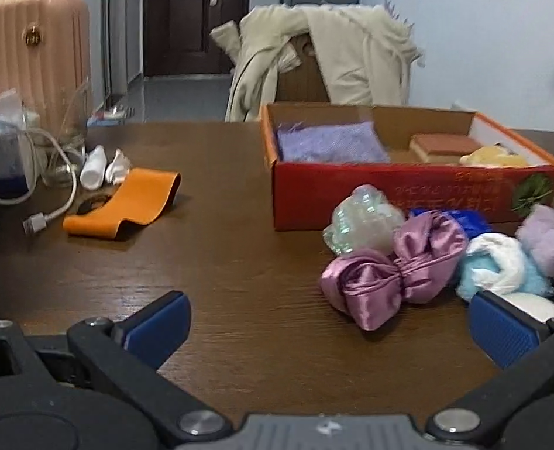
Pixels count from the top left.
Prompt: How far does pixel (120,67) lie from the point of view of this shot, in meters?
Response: The depth is 3.764 meters.

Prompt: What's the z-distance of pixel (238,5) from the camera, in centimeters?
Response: Maybe 424.8 centimeters.

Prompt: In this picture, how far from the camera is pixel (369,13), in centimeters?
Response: That's 114.1 centimeters.

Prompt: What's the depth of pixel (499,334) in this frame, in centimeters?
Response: About 11.3 centimeters.

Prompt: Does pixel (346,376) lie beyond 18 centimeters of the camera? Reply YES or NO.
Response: YES.

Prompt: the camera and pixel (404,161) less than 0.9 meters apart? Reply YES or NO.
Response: YES.

